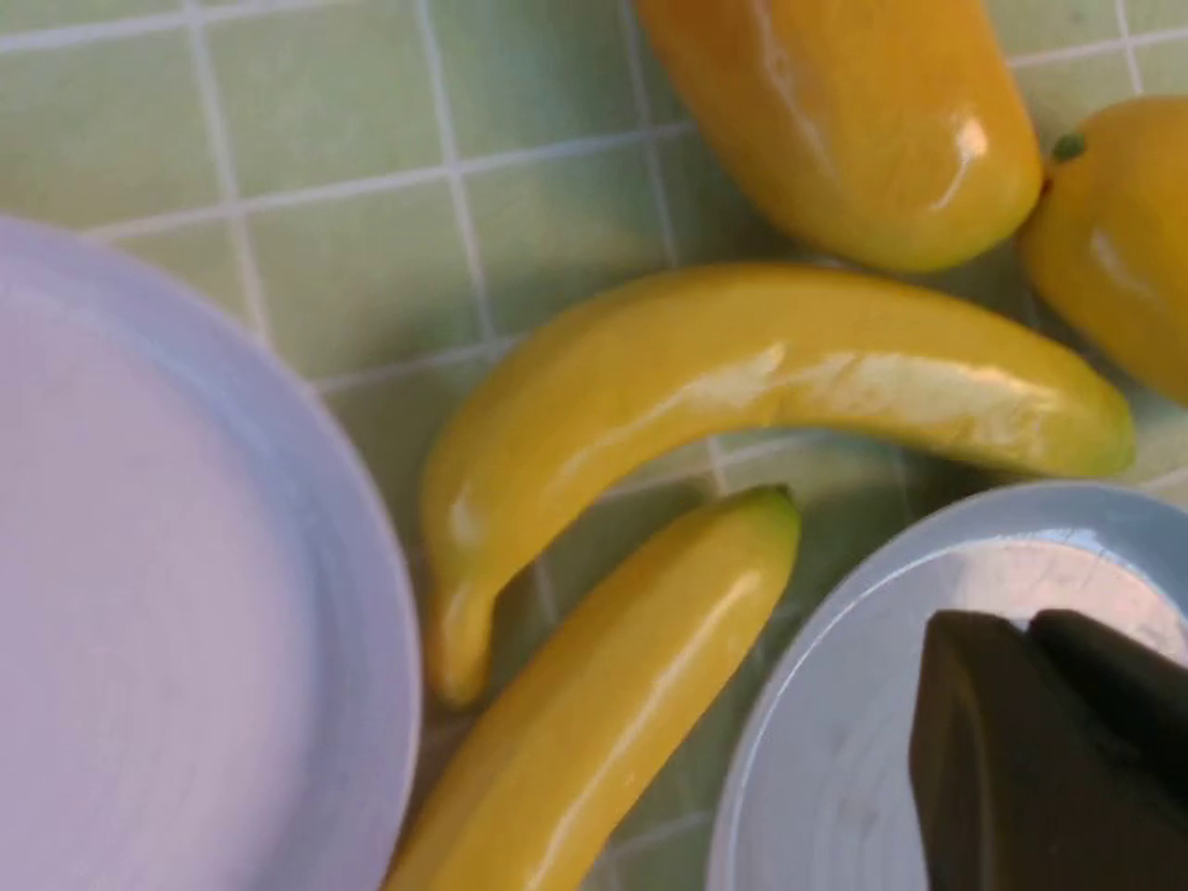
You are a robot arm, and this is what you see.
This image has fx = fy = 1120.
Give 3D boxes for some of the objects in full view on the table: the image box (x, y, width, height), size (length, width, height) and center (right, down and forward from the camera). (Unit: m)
- yellow banana: [421, 265, 713, 439], [0.170, 0.071, 0.037], [0.039, -0.005, 0.252] m

